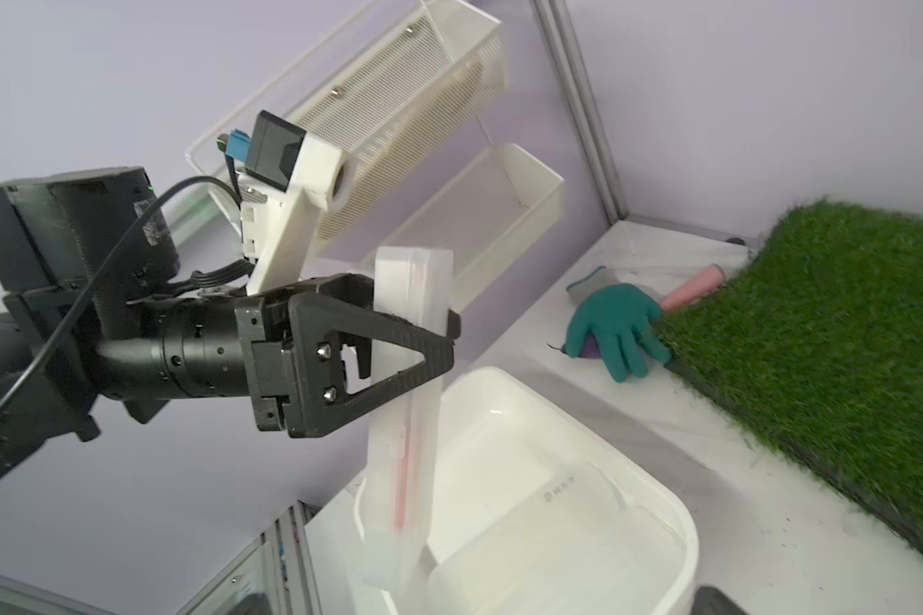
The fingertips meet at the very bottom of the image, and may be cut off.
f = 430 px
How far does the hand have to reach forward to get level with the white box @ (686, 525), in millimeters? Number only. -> 184
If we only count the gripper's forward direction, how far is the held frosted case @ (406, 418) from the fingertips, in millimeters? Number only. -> 144
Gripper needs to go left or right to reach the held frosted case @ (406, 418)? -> left
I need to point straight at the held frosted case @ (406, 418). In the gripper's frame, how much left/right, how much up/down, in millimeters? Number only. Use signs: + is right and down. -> [-41, 45]
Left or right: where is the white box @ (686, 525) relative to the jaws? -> right
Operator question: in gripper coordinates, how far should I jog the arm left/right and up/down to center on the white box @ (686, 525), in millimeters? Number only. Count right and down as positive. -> [160, 160]
